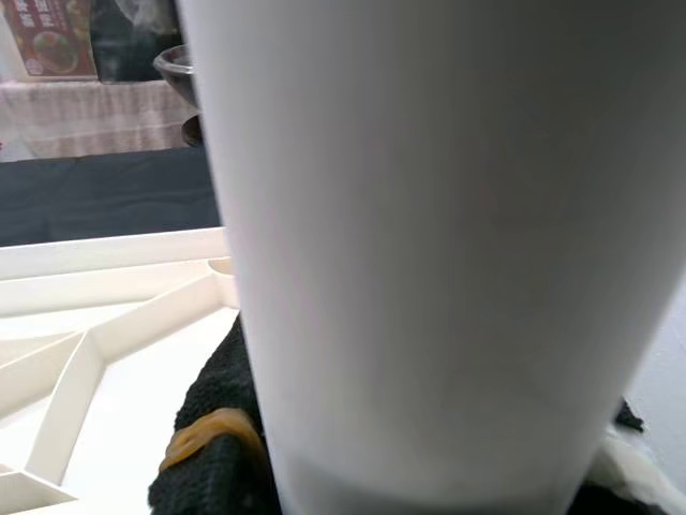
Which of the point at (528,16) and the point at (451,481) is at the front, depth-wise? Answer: point at (528,16)
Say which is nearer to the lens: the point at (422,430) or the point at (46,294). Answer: point at (422,430)
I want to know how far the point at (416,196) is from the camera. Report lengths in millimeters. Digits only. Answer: 47
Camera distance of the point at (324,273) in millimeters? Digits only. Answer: 54
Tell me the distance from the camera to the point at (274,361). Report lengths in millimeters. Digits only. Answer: 66
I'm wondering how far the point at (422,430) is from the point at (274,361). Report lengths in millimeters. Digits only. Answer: 24
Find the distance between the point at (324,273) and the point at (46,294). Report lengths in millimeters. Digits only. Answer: 385
